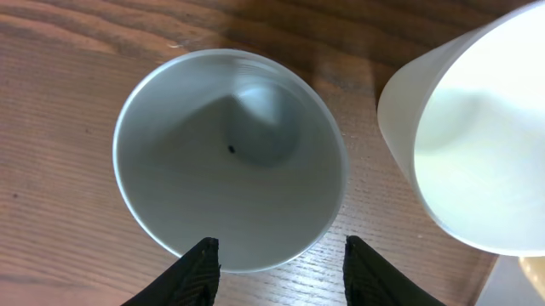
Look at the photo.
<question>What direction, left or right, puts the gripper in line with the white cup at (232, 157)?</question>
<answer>left</answer>
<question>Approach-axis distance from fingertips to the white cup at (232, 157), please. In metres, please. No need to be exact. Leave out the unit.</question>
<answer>0.08</answer>
